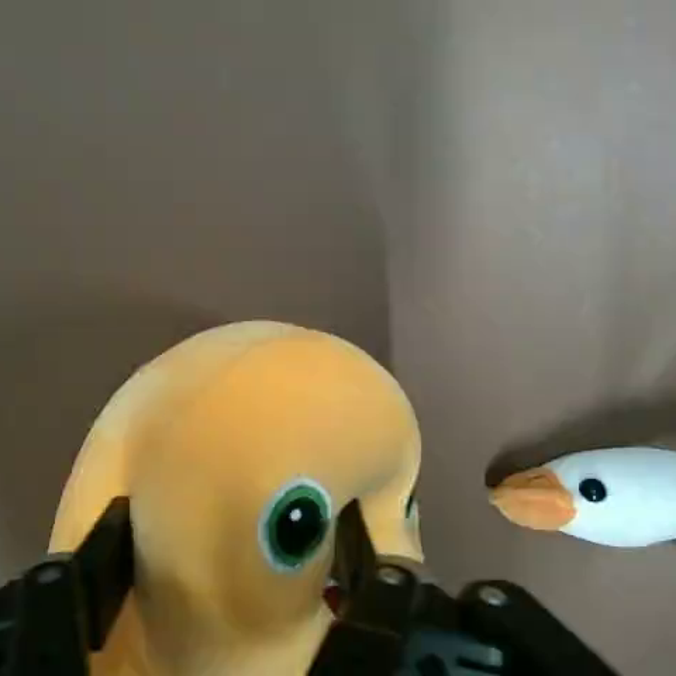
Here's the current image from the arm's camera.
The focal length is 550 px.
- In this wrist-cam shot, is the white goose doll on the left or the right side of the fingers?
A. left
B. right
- B. right
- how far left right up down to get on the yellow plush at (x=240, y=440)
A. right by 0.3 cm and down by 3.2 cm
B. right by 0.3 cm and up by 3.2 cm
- B. right by 0.3 cm and up by 3.2 cm
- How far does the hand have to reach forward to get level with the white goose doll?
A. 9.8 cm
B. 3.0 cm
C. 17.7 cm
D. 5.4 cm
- A. 9.8 cm
